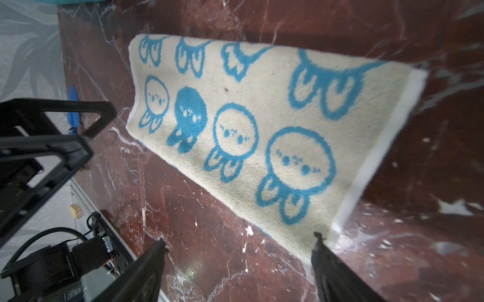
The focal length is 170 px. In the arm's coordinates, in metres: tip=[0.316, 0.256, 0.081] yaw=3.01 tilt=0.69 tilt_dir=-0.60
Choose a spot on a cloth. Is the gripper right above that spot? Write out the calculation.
Cloth: pixel (278, 124)
Going straight down, the gripper lands at: (266, 215)
Error right in the image ≈ 0.003 m
Error up in the image ≈ 0.064 m
Image right, in the arm's axes = (cos(yaw), sin(yaw)) = (cos(3.01), sin(3.01)) = (-0.991, 0.131)
Image up, in the arm's axes = (-sin(yaw), cos(yaw)) = (-0.131, -0.991)
Move = error right × image right + error up × image up = 0.003 × (-0.991, 0.131) + 0.064 × (-0.131, -0.991) = (-0.011, -0.063) m
Goal = tip + move = (0.316, 0.256) + (-0.011, -0.063) = (0.305, 0.193) m
Length of the move = √((-0.011)² + (-0.063)²) = 0.064 m
Lined up (within 0.02 m)? 0.064 ≥ 0.02, so no
